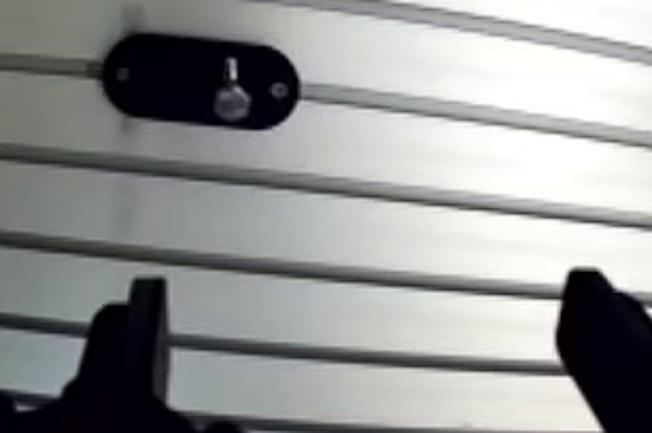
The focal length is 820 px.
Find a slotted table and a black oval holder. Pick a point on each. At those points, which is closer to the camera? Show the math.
Slotted table: pixel (391, 351), depth ≈ 47.3 cm
Black oval holder: pixel (156, 79), depth ≈ 42.2 cm
Compare the depths: 42.2 < 47.3
Closer: black oval holder
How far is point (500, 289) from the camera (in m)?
0.47
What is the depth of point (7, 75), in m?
0.43
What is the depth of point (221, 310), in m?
0.46
